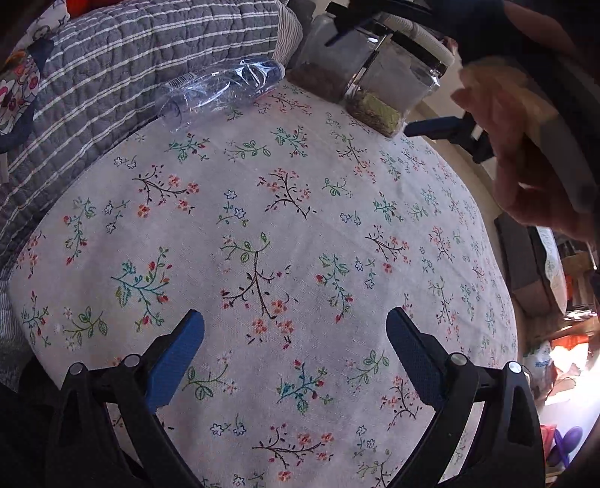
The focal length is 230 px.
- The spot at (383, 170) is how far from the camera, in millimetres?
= 272
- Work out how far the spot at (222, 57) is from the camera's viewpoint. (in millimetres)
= 185
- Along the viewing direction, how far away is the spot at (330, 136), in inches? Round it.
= 10
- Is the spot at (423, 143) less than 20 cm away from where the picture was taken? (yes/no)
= no
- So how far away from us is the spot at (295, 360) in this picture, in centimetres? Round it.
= 15
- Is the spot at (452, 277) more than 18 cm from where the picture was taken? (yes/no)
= yes
